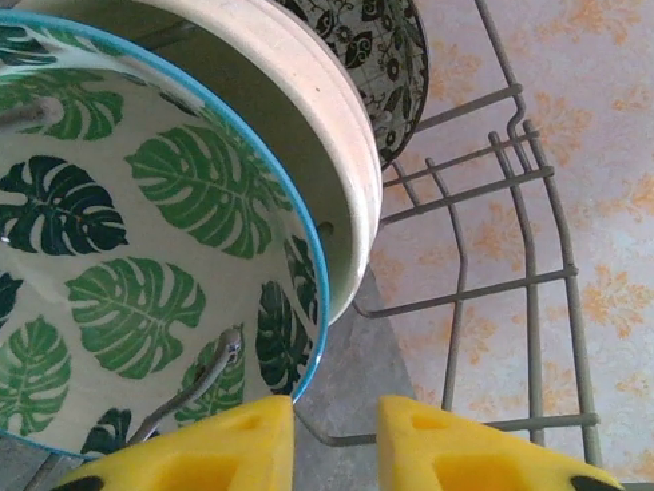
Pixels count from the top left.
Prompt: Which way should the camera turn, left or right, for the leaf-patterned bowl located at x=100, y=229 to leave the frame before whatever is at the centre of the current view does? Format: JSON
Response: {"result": "right"}

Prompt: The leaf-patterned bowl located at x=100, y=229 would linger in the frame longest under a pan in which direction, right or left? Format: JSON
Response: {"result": "left"}

